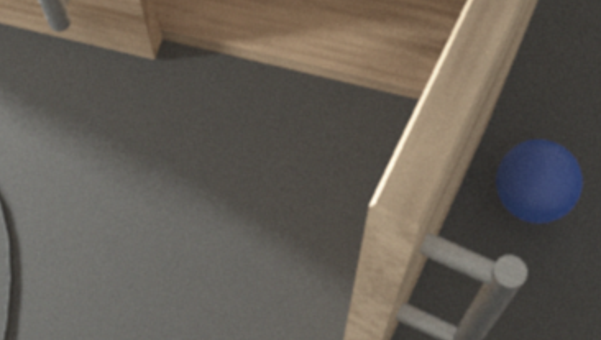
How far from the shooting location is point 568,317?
0.579 m

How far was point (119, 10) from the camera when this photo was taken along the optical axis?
581mm

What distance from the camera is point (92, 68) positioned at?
0.627m

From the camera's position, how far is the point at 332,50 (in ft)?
2.031
